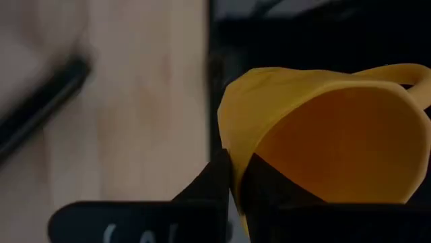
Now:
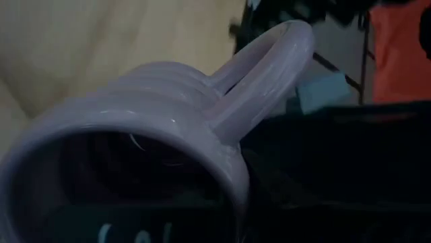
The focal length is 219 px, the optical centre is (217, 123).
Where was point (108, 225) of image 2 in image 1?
on the gripper
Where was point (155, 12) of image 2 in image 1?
out of view
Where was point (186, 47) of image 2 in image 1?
out of view
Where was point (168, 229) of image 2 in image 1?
on the gripper
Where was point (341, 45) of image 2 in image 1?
out of view
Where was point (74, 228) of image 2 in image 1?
on the gripper
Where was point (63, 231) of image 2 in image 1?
on the gripper
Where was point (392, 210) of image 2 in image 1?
on the gripper
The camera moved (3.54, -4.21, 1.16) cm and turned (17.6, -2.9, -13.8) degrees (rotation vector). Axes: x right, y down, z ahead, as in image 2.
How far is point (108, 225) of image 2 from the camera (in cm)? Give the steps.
Match in image 1: it moves with the camera, so can't triangulate
Depth by eye ≈ 3.5 cm
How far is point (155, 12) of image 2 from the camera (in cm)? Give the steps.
Match in image 1: out of view, so can't triangulate
Depth by eye ≈ 29.9 cm
